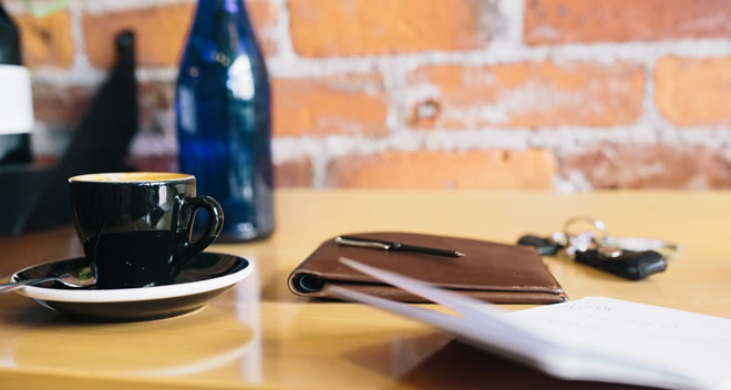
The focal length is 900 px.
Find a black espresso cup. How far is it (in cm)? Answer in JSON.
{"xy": [140, 225], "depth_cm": 48.0}
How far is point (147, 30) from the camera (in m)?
0.819
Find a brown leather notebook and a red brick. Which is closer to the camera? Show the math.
Brown leather notebook: pixel (439, 270), depth: about 52.0 cm
Red brick: pixel (528, 95), depth: about 74.3 cm
Compare the depths: 52.0 < 74.3
Closer to the camera: brown leather notebook
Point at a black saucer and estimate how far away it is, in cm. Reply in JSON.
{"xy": [136, 299], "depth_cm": 45.1}
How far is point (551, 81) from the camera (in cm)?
73.8
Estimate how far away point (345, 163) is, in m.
0.784
